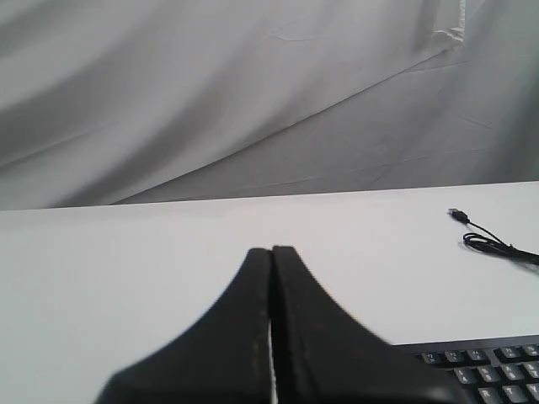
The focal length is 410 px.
[request] How far am I from the keyboard near (x=493, y=370), measured at the fingertips? No need to be exact. Write numbers in words.
[reply] seventeen centimetres
